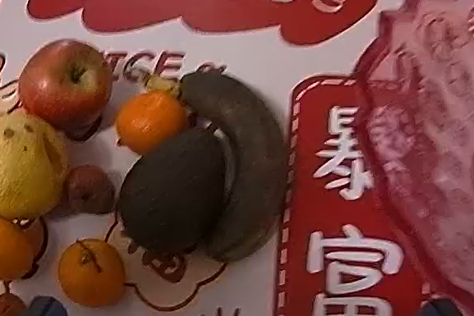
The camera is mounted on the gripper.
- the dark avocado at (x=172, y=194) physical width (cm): 5
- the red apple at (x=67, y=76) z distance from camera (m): 0.31
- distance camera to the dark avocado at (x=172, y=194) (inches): 10
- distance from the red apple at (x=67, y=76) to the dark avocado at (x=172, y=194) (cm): 12
